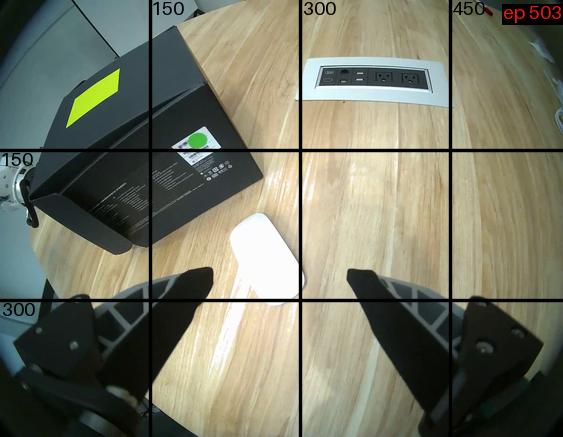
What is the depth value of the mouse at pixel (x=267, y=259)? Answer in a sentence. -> In camera coordinates, the mouse at pixel (x=267, y=259) has a depth of 24.9 cm.
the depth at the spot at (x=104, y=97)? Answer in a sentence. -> The spot at (x=104, y=97) lies at roughly 19.2 cm from the camera.
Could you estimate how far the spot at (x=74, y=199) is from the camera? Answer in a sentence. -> The depth of the spot at (x=74, y=199) is 17.5 cm.
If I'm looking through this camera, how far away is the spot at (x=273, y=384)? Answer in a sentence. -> The distance from the camera to the spot at (x=273, y=384) comes out to 20.2 cm.
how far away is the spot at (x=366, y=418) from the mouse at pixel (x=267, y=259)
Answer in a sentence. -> A string stretched from the mouse at pixel (x=267, y=259) to the spot at (x=366, y=418) would measure 19.4 cm.
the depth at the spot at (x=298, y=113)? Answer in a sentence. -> As far as I can tell, the spot at (x=298, y=113) is 33.4 cm from the camera.
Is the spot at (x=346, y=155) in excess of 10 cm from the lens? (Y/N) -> Y
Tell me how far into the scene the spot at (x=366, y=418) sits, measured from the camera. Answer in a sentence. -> The range from the camera to the spot at (x=366, y=418) is 16.7 cm.
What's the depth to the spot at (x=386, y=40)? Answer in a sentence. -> The distance from the camera to the spot at (x=386, y=40) is 35.7 cm.
